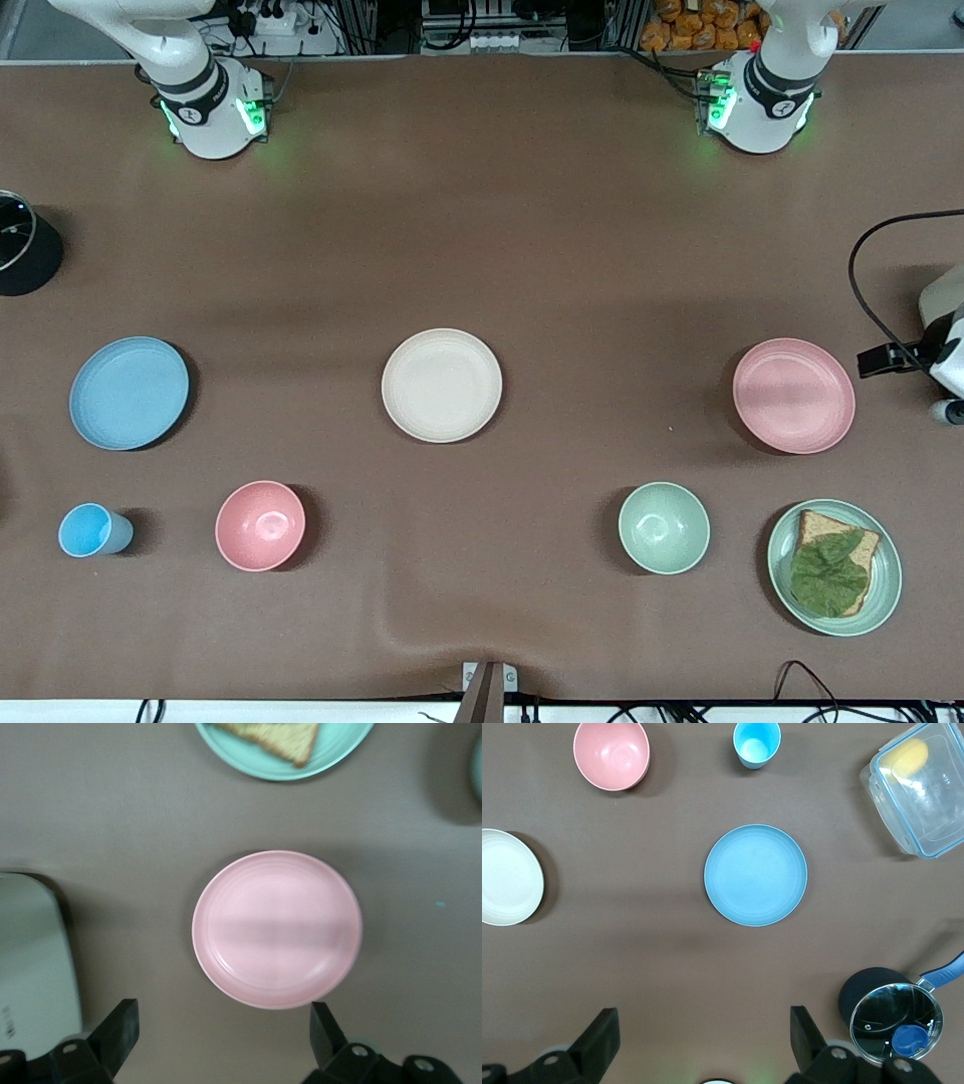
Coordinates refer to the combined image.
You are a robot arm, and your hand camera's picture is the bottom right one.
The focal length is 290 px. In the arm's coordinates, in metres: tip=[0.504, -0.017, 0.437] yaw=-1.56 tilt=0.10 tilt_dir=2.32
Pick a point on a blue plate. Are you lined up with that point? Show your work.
Blue plate: at (755, 874)
Going straight down, the gripper lands at: (732, 895)
Gap right in the picture ~ 0.045 m
Gap up in the picture ~ 0.043 m
Picture right, in the arm's axes = (cos(yaw), sin(yaw)) = (cos(-1.56), sin(-1.56)) = (0.011, -1.000)
Picture up, in the arm's axes = (-sin(yaw), cos(yaw)) = (1.000, 0.011)
Move = gap right * picture right + gap up * picture up = 0.045 * (0.011, -1.000) + 0.043 * (1.000, 0.011) = (0.043, -0.045) m
New position = tip + move = (0.504, -0.017) + (0.043, -0.045) = (0.547, -0.062) m
Length of the move = sqrt(0.043**2 + (-0.045)**2) = 0.062 m
Lined up (within 0.02 m)? 0.062 >= 0.02, so no
